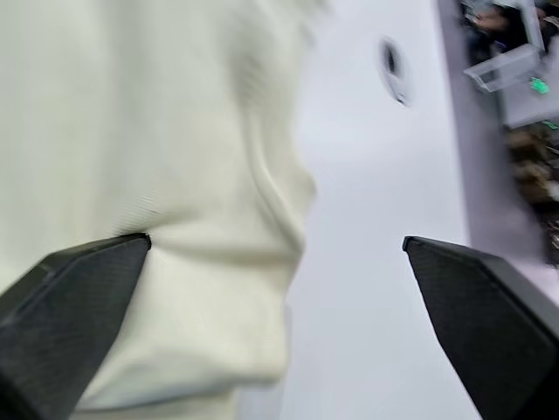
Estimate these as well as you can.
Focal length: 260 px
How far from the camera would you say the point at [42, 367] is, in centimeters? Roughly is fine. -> about 5 cm
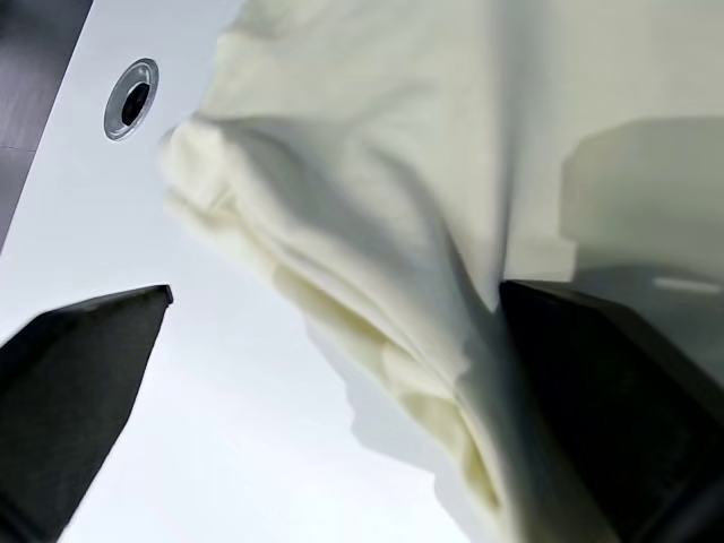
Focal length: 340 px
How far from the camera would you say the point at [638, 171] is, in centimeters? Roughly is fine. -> about 9 cm
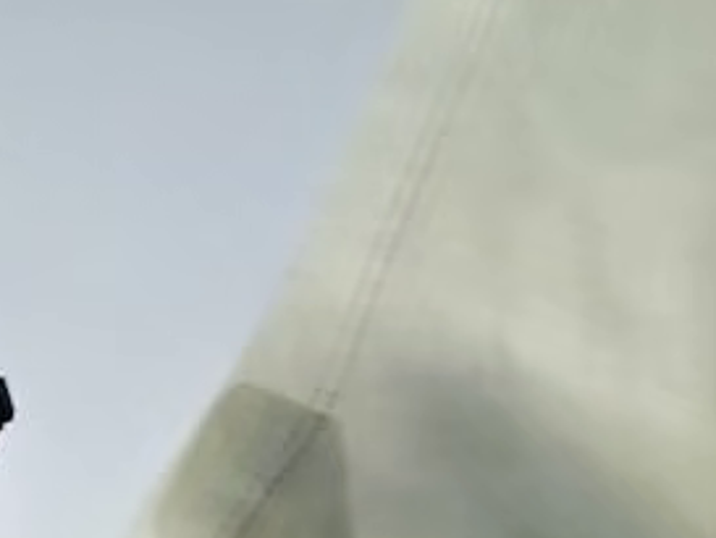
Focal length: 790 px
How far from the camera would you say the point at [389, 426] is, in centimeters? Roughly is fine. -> about 12 cm
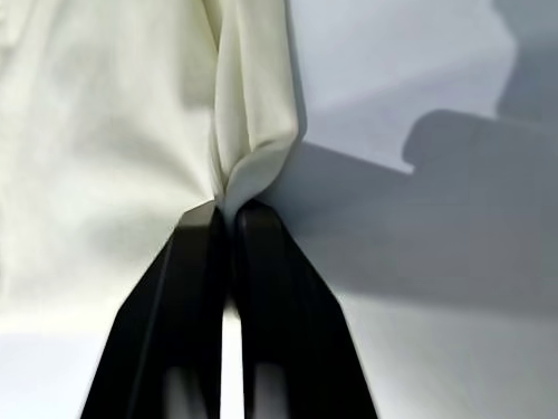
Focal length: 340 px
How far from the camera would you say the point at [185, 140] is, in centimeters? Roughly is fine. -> about 10 cm
